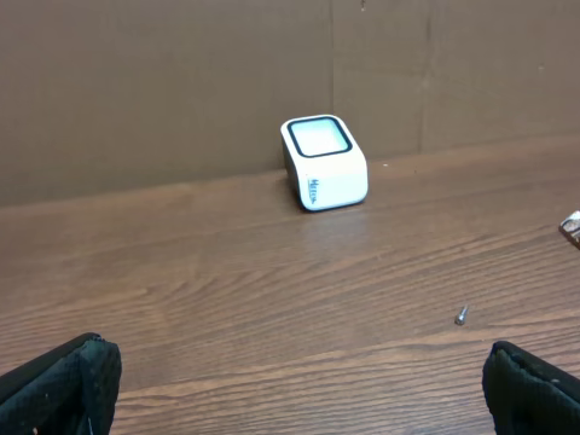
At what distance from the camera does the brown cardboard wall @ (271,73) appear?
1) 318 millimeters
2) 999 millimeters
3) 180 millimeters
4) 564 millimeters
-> 4) 564 millimeters
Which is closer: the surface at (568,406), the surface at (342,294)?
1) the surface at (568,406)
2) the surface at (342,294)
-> 1) the surface at (568,406)
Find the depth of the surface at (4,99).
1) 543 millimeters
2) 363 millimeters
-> 1) 543 millimeters
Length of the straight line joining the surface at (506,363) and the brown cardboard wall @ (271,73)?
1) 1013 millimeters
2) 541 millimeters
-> 2) 541 millimeters
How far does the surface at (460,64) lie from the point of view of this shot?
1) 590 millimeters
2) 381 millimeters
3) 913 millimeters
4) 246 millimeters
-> 1) 590 millimeters
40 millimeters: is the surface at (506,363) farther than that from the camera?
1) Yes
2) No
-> 1) Yes
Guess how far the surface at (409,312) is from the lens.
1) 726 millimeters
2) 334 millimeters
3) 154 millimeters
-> 2) 334 millimeters
